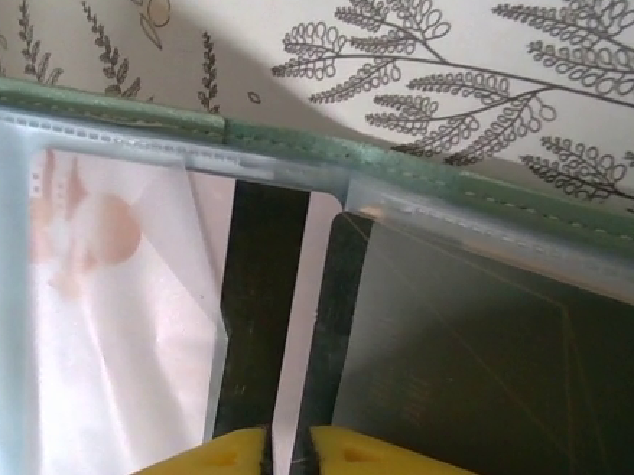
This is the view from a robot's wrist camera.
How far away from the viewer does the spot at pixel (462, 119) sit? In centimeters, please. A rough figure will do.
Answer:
9 cm from the camera.
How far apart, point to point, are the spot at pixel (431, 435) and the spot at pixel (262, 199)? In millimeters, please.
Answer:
That's roughly 45 mm.
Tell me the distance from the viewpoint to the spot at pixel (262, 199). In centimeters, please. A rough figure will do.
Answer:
I'd estimate 9 cm.
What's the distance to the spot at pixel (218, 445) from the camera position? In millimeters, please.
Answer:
Maybe 82 mm.
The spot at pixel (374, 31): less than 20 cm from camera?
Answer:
yep
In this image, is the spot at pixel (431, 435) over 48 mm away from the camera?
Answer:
yep
